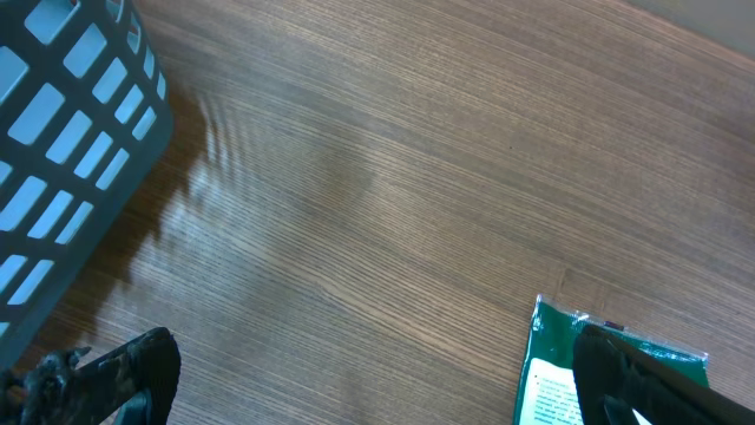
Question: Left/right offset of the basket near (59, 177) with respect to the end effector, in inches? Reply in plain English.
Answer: The left-right offset of the basket near (59, 177) with respect to the end effector is 6.2 inches left.

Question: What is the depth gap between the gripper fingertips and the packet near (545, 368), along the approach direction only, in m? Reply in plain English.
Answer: Projected onto the approach axis, the distance from the fingertips to the packet near (545, 368) comes to 0.119 metres.

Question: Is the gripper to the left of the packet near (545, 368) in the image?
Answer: yep

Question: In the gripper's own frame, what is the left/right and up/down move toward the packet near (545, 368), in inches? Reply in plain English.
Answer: Aligning the claw with the packet near (545, 368) in the gripper frame takes 4.6 inches right and 5.5 inches down.

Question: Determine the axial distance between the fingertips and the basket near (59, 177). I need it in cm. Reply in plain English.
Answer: The along-axis distance from the fingertips to the basket near (59, 177) works out to 10.5 centimetres.

